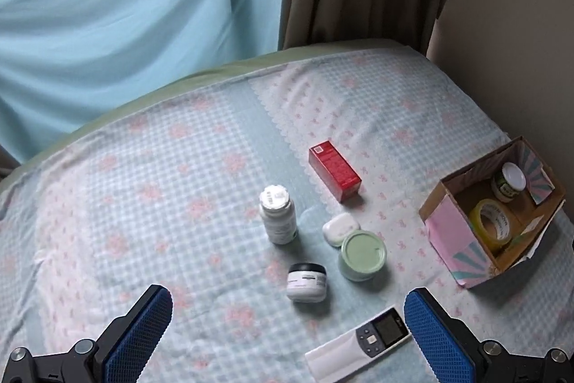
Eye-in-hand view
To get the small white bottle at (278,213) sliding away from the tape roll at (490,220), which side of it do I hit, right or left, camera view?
right
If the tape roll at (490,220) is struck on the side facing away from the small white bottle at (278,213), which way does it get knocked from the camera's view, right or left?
left
